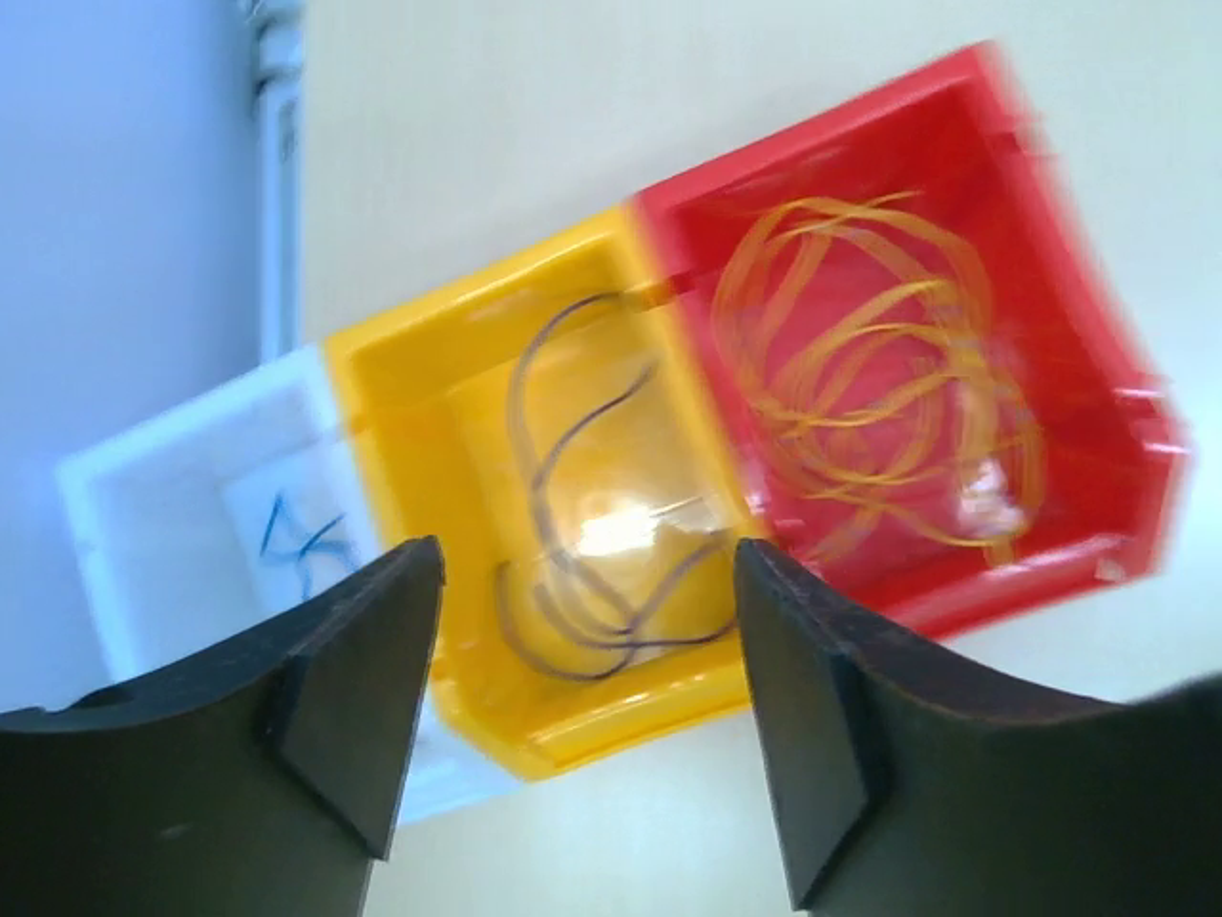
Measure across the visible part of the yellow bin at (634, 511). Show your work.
Physical span: about 17.7 cm
Edge pixels: (472, 276), (640, 739)
Span in pixels = sqrt((640 - 472)^2 + (739 - 276)^2) = 493 px
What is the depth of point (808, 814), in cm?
9.7
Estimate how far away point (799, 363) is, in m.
0.303
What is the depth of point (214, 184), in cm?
38.0
